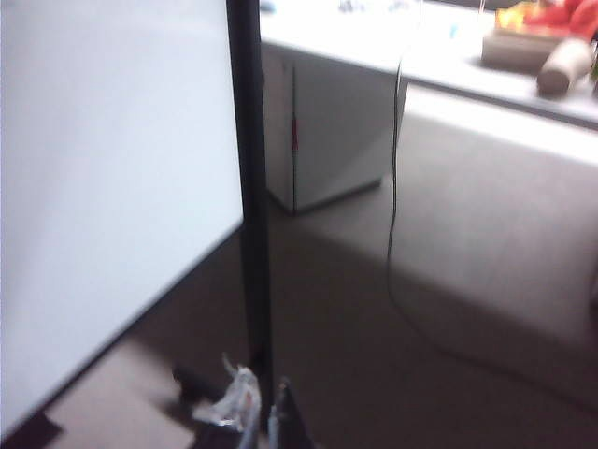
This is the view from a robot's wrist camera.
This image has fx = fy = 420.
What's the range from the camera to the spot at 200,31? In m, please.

Maybe 0.400 metres.

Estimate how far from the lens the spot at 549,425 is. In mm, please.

Maybe 1027 millimetres.

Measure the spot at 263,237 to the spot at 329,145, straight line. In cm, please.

About 96.6 centimetres, straight-line.

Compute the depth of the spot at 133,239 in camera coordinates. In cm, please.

About 40.9 centimetres from the camera.

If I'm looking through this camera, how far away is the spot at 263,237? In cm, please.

Roughly 62.8 centimetres.

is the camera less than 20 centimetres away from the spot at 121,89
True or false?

false

